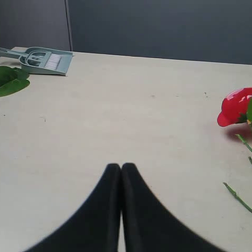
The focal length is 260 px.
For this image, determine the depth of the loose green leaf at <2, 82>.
50.4 cm

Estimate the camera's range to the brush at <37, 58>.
58.9 cm

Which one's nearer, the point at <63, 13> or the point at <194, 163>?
the point at <194, 163>

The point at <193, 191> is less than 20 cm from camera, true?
no

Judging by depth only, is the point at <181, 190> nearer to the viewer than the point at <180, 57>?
yes

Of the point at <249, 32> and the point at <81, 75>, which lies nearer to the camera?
the point at <81, 75>

